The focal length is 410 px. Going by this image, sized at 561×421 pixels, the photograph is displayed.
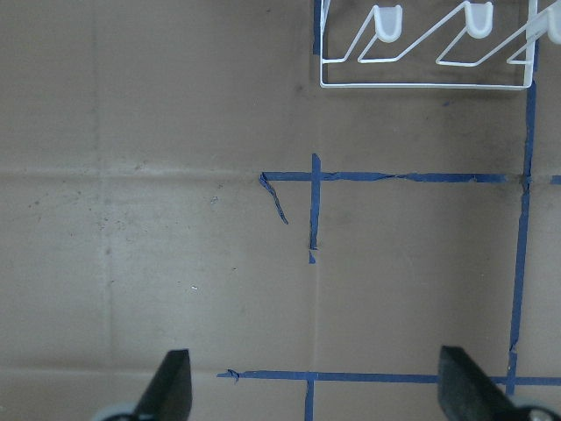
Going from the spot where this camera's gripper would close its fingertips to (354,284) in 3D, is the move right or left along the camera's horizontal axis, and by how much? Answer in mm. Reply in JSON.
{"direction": "right", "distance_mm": 73}

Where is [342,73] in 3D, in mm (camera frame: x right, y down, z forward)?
(67, -152, 453)

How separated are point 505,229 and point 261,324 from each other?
303 mm

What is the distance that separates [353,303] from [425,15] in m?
0.333

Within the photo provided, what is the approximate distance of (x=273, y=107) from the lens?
1.509 ft

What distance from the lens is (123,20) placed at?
456 millimetres

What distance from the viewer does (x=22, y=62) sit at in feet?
1.524

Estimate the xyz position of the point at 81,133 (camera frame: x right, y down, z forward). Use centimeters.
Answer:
(-23.1, -8.9, 47.0)

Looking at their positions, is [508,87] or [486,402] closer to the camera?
[486,402]

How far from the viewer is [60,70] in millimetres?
464

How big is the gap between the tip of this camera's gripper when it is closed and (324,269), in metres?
0.319

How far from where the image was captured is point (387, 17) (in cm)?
29.2

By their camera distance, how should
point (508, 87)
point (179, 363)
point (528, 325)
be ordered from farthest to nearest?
point (528, 325), point (508, 87), point (179, 363)

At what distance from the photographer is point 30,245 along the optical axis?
1.595 ft

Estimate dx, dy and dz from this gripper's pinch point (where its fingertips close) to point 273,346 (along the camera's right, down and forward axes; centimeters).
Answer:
(-2.2, 10.5, 32.8)

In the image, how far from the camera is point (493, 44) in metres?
0.444

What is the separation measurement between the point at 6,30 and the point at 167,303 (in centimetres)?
36.5

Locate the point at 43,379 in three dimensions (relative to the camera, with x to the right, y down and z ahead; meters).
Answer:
(-0.297, 0.209, 0.503)

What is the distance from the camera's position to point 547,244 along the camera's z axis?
465 mm

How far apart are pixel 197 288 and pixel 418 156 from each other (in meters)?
0.298

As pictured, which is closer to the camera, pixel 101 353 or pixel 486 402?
pixel 486 402

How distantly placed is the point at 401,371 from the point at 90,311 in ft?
1.248

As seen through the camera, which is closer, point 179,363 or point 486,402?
point 486,402

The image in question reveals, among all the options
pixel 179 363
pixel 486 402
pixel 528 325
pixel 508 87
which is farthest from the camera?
pixel 528 325

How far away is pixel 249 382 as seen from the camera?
49.4 centimetres

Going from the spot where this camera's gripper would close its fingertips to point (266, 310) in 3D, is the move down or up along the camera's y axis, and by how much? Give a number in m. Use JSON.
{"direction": "down", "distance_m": 0.060}

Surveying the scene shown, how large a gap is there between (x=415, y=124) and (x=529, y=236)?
183mm
